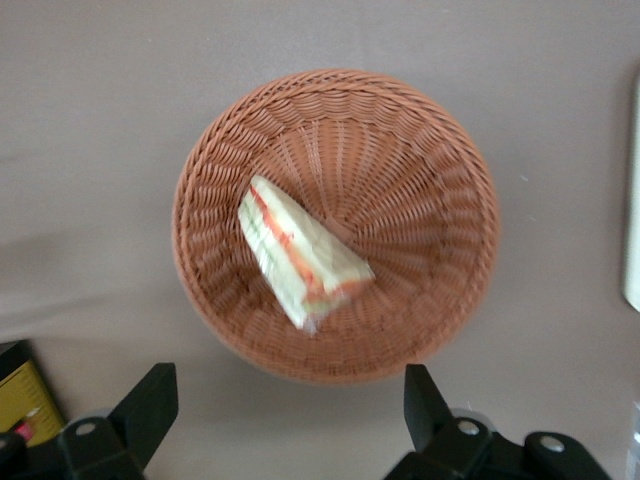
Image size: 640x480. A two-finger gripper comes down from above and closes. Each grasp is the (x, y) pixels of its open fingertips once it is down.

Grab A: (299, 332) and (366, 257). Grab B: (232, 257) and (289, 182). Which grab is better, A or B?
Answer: A

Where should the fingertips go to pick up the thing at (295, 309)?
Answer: [[268, 309], [339, 237]]

